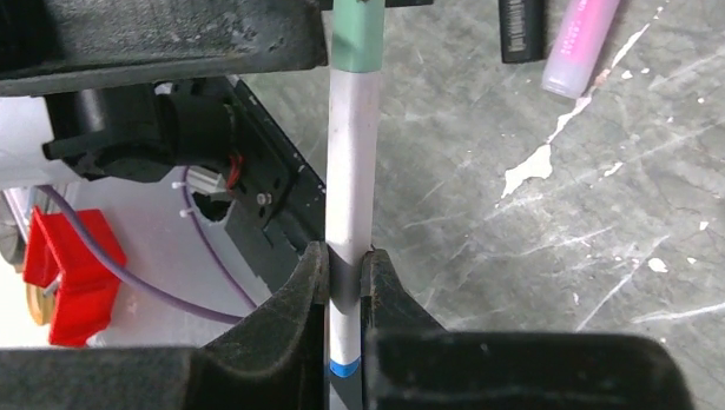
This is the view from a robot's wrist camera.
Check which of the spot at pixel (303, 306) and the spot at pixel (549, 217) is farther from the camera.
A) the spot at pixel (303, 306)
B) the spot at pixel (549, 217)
B

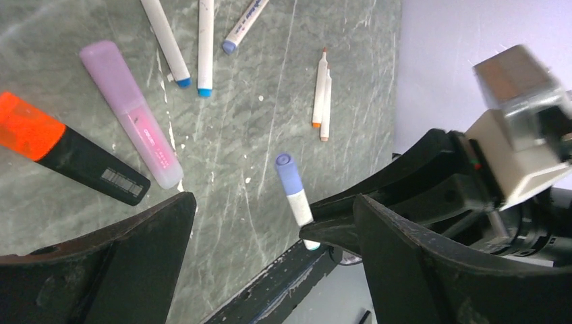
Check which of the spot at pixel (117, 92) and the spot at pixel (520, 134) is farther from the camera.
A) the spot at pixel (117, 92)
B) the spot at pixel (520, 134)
A

